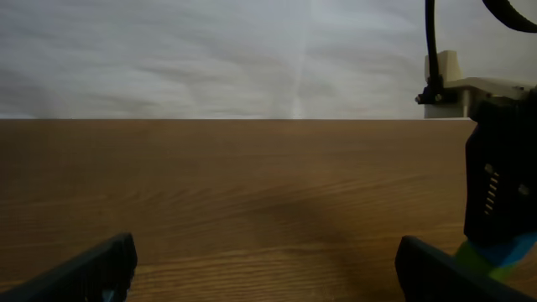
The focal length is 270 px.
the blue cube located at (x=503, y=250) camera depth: 20 cm
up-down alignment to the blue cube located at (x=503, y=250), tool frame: down: 8 cm
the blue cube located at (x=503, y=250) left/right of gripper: right
